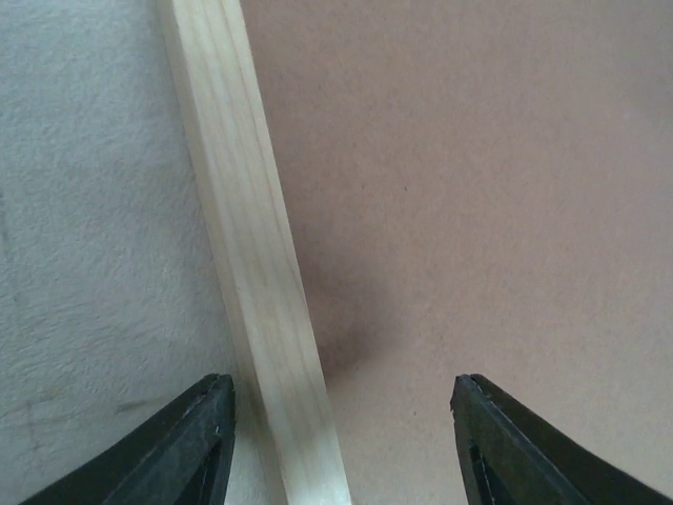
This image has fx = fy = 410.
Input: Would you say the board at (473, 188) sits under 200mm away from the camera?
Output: Yes.
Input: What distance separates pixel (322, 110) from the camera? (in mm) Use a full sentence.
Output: Judging by eye, pixel (322, 110) is 117mm from the camera.
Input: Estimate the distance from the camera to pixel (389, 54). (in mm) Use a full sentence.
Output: Pixel (389, 54) sits 130mm from the camera.
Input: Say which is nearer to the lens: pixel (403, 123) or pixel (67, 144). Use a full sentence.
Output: Weighing pixel (403, 123) against pixel (67, 144) for camera distance, the nearer is pixel (67, 144).
